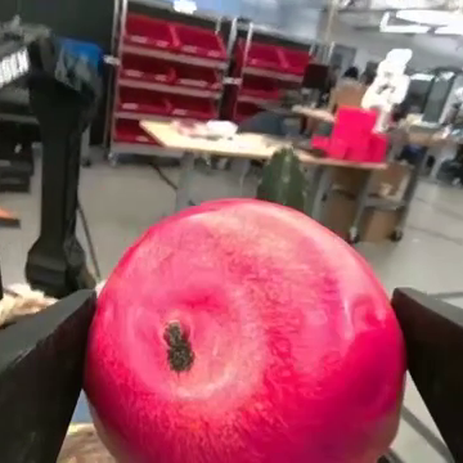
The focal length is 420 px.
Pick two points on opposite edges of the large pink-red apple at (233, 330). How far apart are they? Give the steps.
Real size ≈ 6.8 cm
Edge pixels: (90, 330), (400, 330)
Size in the image = 400 - 90 = 310 px
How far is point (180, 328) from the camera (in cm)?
8.5
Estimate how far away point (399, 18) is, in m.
5.075
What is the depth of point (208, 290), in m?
0.086
